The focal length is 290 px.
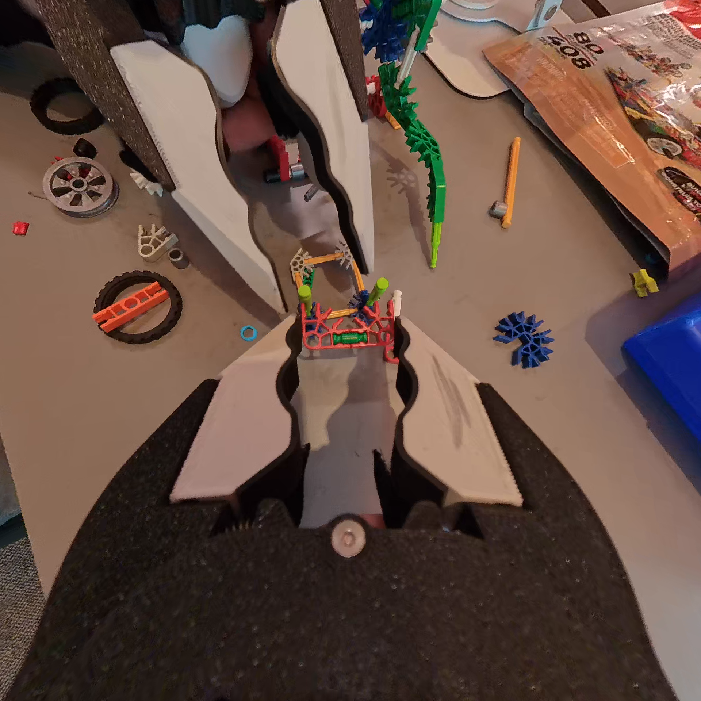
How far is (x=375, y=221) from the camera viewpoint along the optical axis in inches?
8.31

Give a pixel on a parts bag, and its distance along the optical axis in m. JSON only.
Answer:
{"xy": [606, 125], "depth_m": 0.233}

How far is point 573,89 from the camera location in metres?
0.242

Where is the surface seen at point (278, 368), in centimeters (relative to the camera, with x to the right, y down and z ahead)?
(-2.4, 0.6, 9.8)

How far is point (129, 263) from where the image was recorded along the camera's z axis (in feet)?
0.603

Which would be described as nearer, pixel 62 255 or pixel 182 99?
pixel 182 99

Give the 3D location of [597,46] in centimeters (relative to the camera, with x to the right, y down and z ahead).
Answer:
(23.0, -28.4, 27.5)

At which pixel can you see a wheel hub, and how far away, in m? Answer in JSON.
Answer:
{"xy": [79, 186], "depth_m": 0.190}

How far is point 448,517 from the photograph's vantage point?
0.065 m

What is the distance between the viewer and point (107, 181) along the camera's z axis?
0.188m

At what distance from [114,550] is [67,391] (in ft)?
0.513

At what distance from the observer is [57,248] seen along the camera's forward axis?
7.13 inches

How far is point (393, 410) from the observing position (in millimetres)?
177

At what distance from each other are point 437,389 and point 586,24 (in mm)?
432

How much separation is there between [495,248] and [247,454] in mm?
219

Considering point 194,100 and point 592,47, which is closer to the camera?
point 194,100

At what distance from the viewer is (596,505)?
0.571ft

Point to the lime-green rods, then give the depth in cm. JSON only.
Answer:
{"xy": [304, 295], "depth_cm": 14.1}

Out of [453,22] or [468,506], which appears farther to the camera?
[453,22]

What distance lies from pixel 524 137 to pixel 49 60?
370mm
